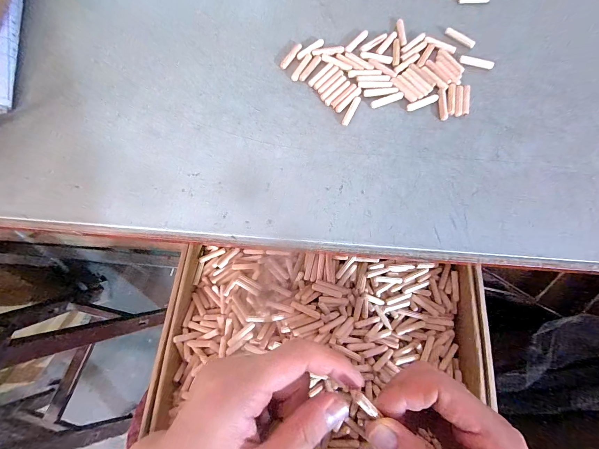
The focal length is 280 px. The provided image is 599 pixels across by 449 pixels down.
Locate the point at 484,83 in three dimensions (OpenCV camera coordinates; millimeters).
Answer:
(166, -127, 248)

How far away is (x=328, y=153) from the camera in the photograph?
23.1 cm

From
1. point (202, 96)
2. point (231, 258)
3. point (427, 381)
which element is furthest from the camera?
point (231, 258)

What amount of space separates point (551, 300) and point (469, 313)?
41.7 centimetres

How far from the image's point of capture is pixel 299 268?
286 millimetres

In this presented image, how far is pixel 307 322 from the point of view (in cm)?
26.0

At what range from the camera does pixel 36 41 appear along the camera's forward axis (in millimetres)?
260

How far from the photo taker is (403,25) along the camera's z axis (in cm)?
25.9

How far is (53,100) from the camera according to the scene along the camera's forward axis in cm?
24.7

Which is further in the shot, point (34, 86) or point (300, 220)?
point (34, 86)

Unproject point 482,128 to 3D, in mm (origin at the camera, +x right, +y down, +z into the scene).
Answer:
(157, -82, 236)

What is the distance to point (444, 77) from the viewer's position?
245mm

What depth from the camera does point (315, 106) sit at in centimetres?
24.2

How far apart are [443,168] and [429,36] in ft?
0.438

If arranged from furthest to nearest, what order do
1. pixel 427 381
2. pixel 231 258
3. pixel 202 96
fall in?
pixel 231 258 > pixel 202 96 > pixel 427 381

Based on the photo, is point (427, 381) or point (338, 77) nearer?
point (427, 381)

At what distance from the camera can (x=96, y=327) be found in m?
0.715

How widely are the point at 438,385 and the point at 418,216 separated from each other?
115 millimetres

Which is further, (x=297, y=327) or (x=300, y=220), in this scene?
(x=297, y=327)

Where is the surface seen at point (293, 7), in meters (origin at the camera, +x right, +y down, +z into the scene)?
(-0.006, -0.214, 0.272)

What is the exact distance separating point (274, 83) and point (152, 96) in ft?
0.362

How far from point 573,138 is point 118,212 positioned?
1.256 ft

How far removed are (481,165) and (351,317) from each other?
0.177 meters
